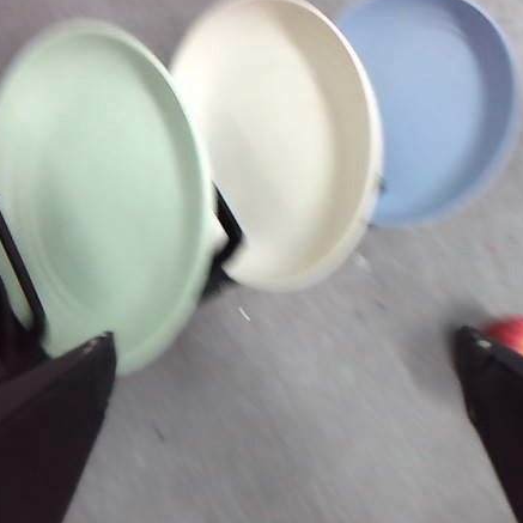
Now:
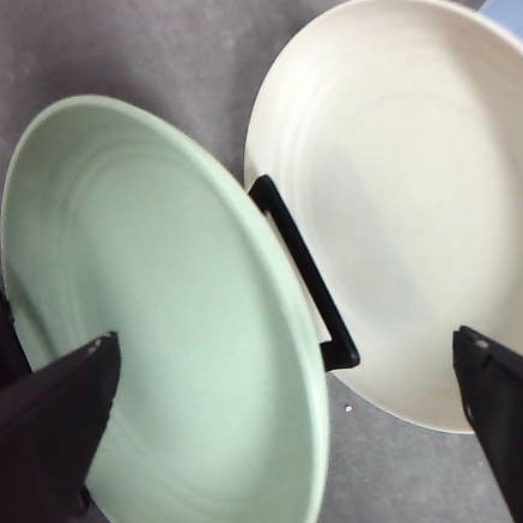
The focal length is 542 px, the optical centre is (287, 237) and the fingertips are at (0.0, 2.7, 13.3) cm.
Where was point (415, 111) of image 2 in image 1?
[271, 76]
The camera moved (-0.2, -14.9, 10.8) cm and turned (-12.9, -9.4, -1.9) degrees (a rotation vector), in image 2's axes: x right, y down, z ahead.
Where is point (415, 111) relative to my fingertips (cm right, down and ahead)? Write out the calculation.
Same point in image 1: (271, 76)
Lens distortion: small
Corrected for the turn = (271, 76) rotated by (12.9, 9.4, 1.9) degrees = (372, -71)
Parallax in y = -71 - 111 = -182 px
Pixels from centre = -71 - 237 = -308 px
Depth = (focal length * move down - pixels from centre * move ahead) / parallax = (542 * (-14.9) - (-308) * 10.8) / (-182) = (-8075.8 - (-3326.4)) / (-182) = -4749.4 / (-182) = 26.1 cm
Right of the camera = (x - centre x) * depth / focal length = (415 - 287) * 26.1 / 542 = 6.2 cm
Down from the camera = (y - centre y) * depth / focal length = (111 - 237) * 26.1 / 542 = -6.1 cm
Offset = (right, down, depth) - fingertips = (6.2, -6.1, 26.1) - (0.0, 2.7, 13.3) = (6.2, -8.8, 12.8) cm
Would the fingertips close on that exact spot? no
